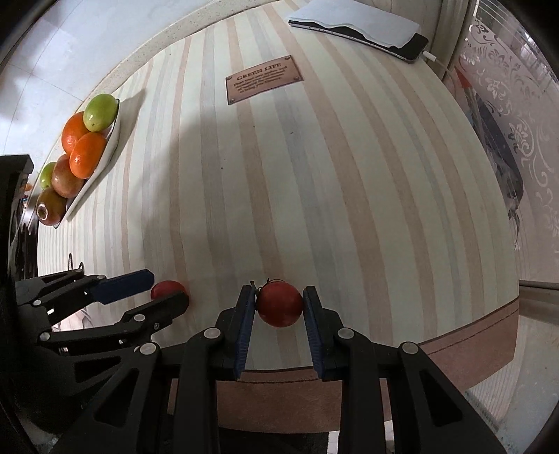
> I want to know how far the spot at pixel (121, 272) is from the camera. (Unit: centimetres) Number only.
18.9
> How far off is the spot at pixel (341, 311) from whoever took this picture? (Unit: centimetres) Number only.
13.0
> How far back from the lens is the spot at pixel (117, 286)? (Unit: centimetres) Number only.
12.7
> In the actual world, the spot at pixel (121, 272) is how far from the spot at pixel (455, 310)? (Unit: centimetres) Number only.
30.7
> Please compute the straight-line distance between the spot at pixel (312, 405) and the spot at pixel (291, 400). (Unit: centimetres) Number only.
1.7
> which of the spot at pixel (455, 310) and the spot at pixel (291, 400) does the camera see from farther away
spot at pixel (291, 400)
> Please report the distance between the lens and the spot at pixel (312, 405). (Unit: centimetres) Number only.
12.4
